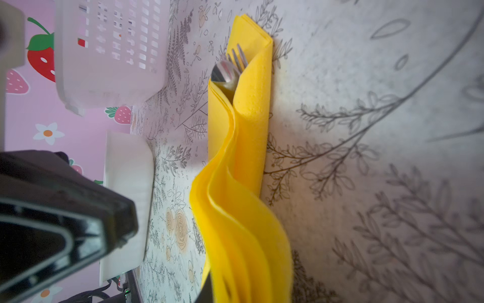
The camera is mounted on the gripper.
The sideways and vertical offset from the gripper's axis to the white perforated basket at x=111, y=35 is 0.138 m left and 0.107 m up.
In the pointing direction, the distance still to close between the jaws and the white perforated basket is 0.158 m.
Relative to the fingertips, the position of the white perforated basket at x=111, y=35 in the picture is higher.
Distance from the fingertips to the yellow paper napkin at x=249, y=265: 0.035 m.
